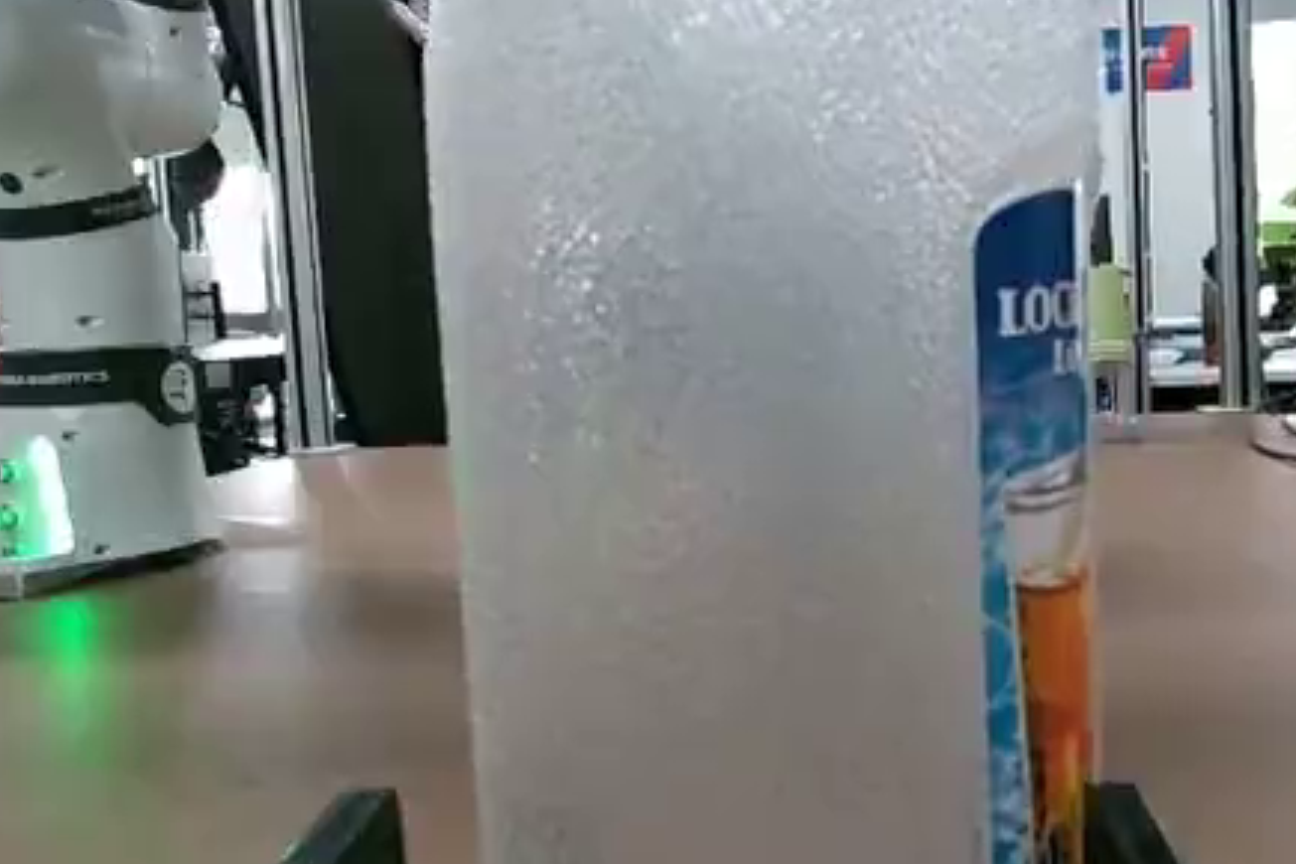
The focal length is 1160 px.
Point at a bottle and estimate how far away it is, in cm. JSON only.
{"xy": [764, 31], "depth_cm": 12.0}
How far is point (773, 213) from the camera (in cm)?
12.0
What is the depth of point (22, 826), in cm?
38.3
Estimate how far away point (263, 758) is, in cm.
43.4
